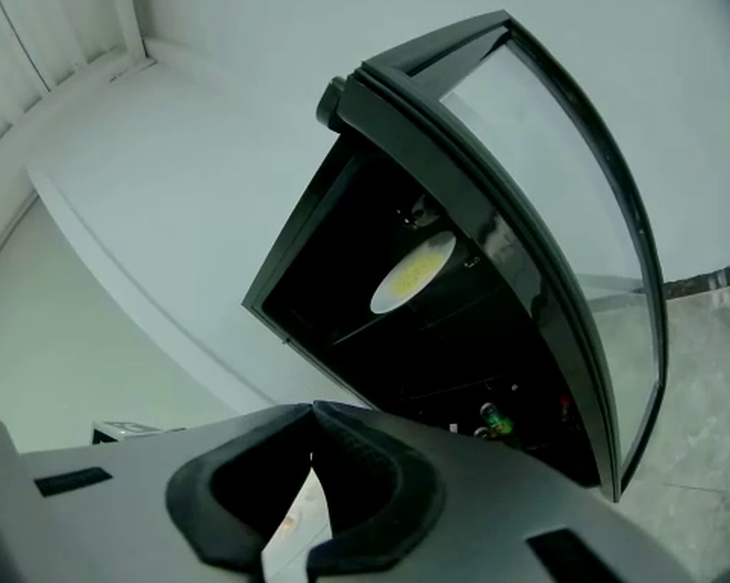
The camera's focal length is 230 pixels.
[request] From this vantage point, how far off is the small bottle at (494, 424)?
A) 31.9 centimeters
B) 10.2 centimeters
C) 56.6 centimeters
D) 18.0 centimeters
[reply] C)
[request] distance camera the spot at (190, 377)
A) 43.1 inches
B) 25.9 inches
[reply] B)
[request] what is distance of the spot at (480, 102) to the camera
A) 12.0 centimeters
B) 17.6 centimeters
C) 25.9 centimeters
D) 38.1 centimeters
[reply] B)
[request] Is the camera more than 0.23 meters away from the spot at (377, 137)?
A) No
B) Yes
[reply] A)
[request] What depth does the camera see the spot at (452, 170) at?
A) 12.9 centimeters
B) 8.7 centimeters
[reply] A)
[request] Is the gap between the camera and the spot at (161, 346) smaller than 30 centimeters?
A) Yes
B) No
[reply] B)
